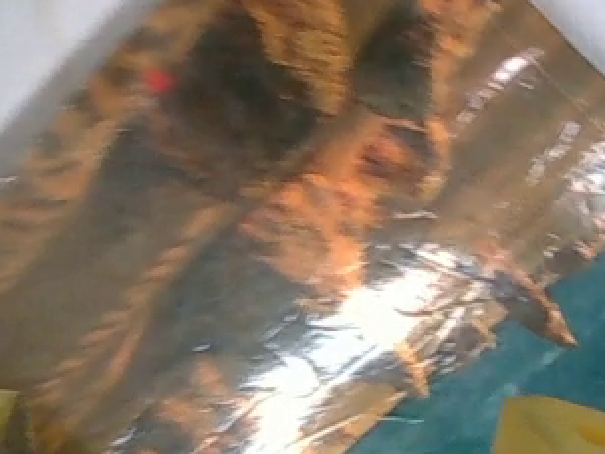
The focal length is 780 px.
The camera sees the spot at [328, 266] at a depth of 7.4 inches.
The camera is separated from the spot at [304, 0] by 6.6 inches.
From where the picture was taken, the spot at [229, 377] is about 7.8 inches away.
